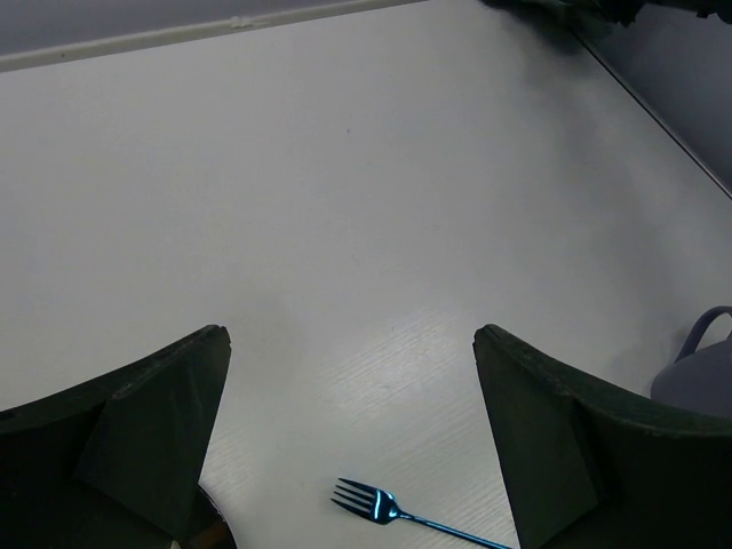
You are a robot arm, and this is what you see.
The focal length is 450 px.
hey which is further back, the point at (287, 506) or the point at (432, 243)
The point at (432, 243).
Checking: how far is the point at (581, 526) from my camera right now?
~3.1 in.
Give me the depth of the point at (611, 262).
~20.6 in.
depth of the point at (0, 192)
~16.1 in.
What depth does the camera see the point at (119, 512) at?
~3.4 in.
If I'm looking through this camera, how far away is the point at (710, 287)?
~21.2 in.
What's the spatial distance between the point at (710, 287) and the point at (581, 526)?
~23.5 in.
